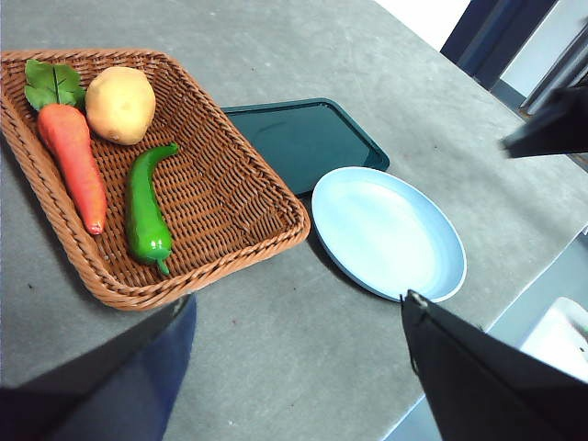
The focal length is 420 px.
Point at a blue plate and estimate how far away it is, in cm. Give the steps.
Position in the image: (384, 233)
Edges: (325, 174), (448, 297)
Size in the image = sqrt((448 - 325)^2 + (297 - 174)^2) = 174 px
True size ≈ 19.6 cm
Distance = focal length * true size / size in the image = 420 * 19.6 / 174 = 47.3 cm
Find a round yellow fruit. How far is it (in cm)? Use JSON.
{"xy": [119, 96], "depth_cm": 39.6}
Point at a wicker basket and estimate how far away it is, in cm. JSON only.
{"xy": [231, 213], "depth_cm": 42.5}
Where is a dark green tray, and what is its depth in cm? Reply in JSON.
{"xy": [307, 138], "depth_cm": 58.7}
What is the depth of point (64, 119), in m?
0.376
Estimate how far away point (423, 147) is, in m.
0.704
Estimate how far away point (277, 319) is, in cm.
38.2
